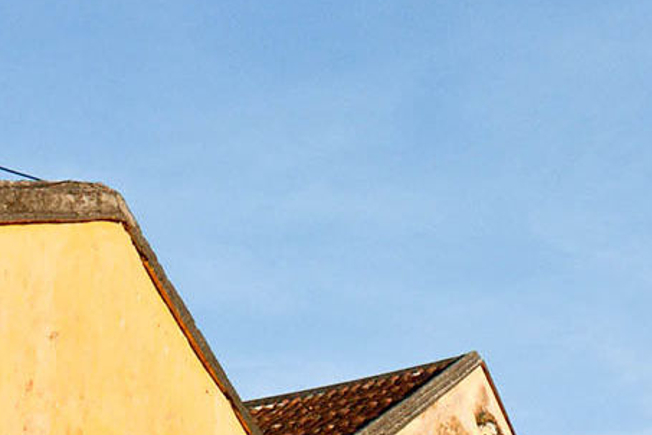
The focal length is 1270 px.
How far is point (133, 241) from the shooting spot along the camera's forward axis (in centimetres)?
751

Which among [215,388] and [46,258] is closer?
[46,258]

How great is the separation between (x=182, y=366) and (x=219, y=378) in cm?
39

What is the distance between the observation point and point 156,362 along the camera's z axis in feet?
24.7

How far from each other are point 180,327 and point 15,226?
5.27 feet

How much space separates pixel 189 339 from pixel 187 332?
0.17ft

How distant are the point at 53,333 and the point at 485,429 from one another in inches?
401

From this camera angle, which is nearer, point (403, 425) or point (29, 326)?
point (29, 326)

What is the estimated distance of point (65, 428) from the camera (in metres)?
6.59

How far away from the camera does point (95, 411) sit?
687cm

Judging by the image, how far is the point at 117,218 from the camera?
7333 mm

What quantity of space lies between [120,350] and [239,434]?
4.69ft

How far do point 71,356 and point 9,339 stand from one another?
506 mm

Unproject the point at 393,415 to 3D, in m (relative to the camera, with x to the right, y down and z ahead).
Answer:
(0.74, 2.18, 13.96)

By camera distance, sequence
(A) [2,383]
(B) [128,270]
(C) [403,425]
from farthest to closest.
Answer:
(C) [403,425] > (B) [128,270] > (A) [2,383]

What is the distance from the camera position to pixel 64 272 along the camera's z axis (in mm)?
6839

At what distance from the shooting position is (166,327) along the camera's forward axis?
7683 millimetres

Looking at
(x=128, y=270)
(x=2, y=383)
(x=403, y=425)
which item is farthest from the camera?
(x=403, y=425)

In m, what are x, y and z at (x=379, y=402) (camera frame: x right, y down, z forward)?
(0.63, 2.18, 14.93)

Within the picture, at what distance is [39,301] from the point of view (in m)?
6.60

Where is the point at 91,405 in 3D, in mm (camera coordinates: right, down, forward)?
(-1263, 1012, 6841)

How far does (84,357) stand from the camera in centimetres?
685
